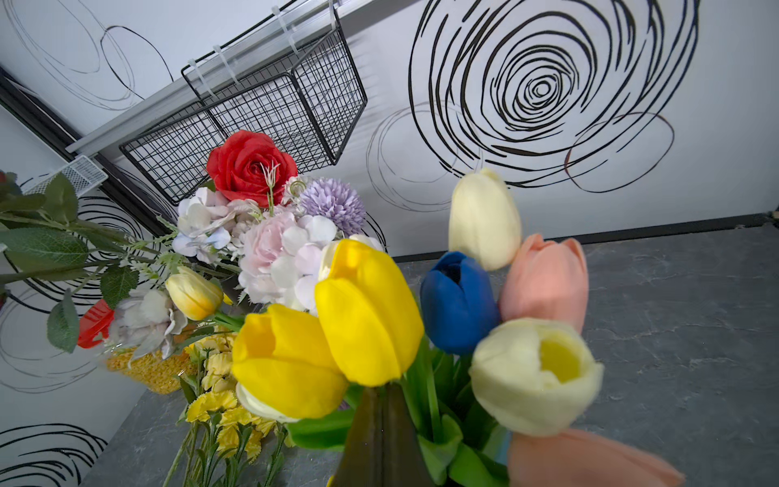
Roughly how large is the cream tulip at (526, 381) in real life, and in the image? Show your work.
Physical size ≈ 3.8 cm
Endpoints: (492, 415), (576, 332)
Size in pixels = sqrt((576 - 492)^2 + (415 - 332)^2) = 118 px
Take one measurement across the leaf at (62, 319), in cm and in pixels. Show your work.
Physical size ≈ 4.0 cm
Endpoints: (62, 298), (62, 350)
Size in pixels = 350 - 298 = 52 px
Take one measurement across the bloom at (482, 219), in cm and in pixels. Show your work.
Physical size ≈ 2.9 cm
Endpoints: (449, 219), (519, 219)
Size in pixels = 519 - 449 = 70 px
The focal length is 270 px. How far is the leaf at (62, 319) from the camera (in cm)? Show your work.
Distance = focal length * physical size / size in pixels = 270 * 4.0 / 52 = 20.8 cm
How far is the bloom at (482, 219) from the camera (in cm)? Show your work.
Distance = focal length * physical size / size in pixels = 270 * 2.9 / 70 = 11.2 cm
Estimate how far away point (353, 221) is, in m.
0.23
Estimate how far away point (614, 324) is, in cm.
35.9
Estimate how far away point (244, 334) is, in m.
0.09
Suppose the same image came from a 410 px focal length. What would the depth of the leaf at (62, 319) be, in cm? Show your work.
Distance = focal length * physical size / size in pixels = 410 * 4.0 / 52 = 31.5 cm
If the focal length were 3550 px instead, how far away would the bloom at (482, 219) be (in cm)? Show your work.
Distance = focal length * physical size / size in pixels = 3550 * 2.9 / 70 = 147.1 cm
